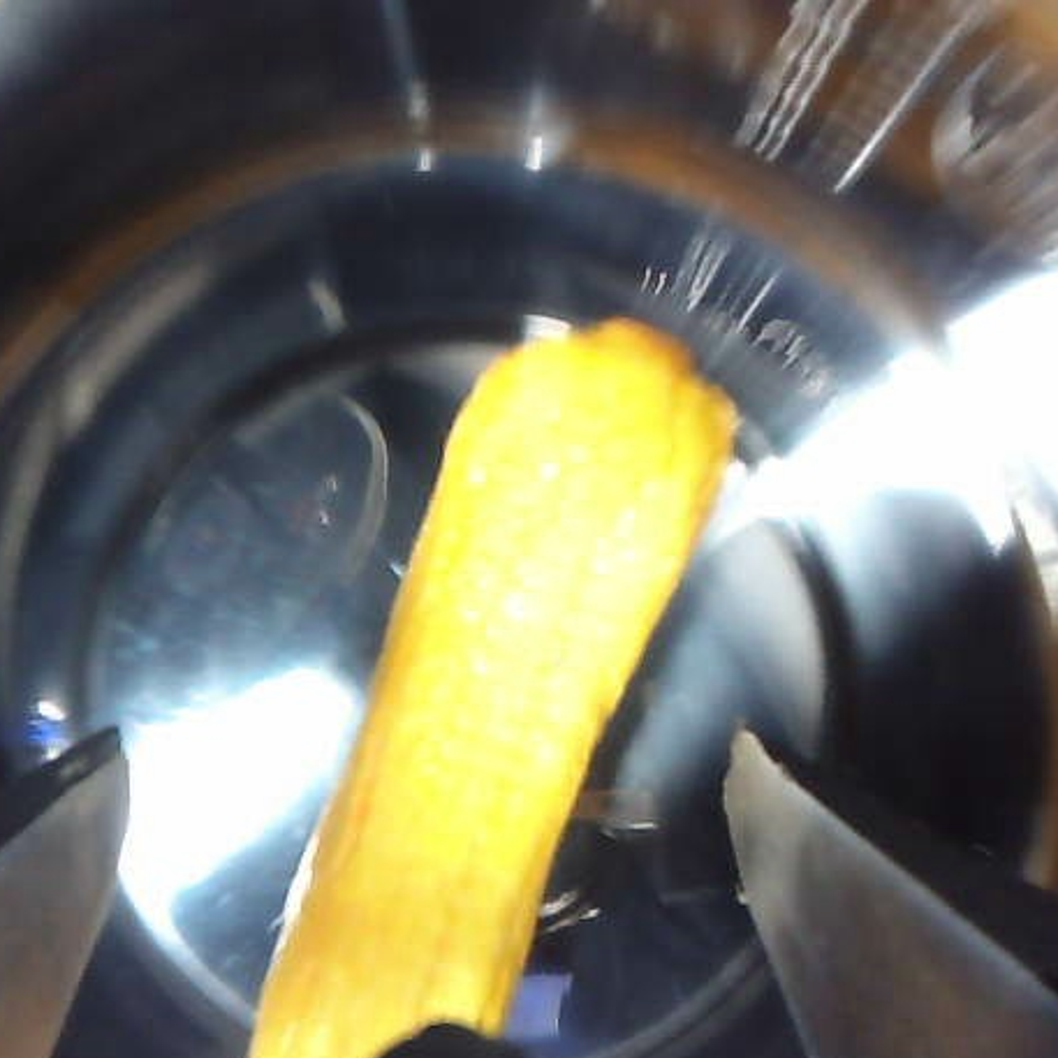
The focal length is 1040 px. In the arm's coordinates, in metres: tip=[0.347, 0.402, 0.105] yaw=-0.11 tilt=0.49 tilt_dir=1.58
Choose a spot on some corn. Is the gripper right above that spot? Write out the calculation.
Corn: at (519, 695)
Going straight down, the gripper lands at: (429, 753)
Error right in the picture ≈ 0.011 m
Error up in the picture ≈ 0.008 m
Picture right, in the arm's axes = (cos(yaw), sin(yaw)) = (cos(-0.11), sin(-0.11)) = (0.994, -0.110)
Picture up, in the arm's axes = (-sin(yaw), cos(yaw)) = (0.110, 0.994)
Move = error right × picture right + error up × picture up = 0.011 × (0.994, -0.110) + 0.008 × (0.110, 0.994) = (0.012, 0.007) m
Target = tip + move = (0.347, 0.402) + (0.012, 0.007) = (0.359, 0.409) m
Distance to move = √(0.012² + 0.007²) = 0.014 m
Lined up (within 0.02 m)? 0.014 < 0.02, so yes
